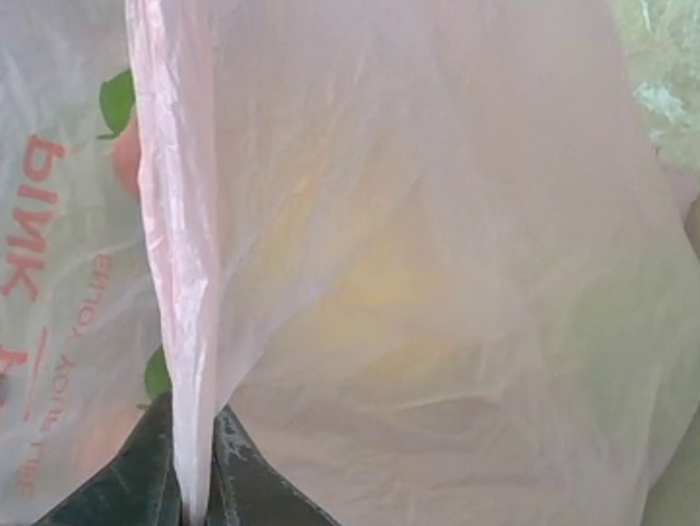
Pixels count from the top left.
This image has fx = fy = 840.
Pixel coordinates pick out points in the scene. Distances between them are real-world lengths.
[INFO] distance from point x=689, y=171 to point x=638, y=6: 7.3 cm.
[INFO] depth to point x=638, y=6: 35.4 cm.
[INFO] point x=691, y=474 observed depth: 30.8 cm.
